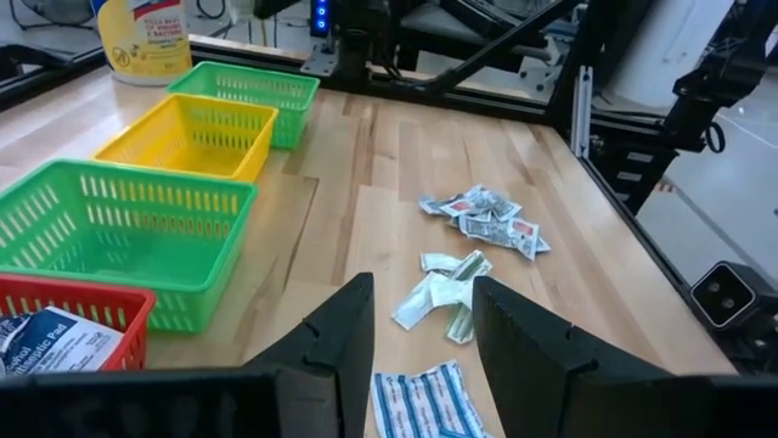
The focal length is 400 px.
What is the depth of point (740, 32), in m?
0.614
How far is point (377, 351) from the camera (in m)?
0.272
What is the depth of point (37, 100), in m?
0.467
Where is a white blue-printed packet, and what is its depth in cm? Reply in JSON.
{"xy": [422, 405], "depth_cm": 24.4}
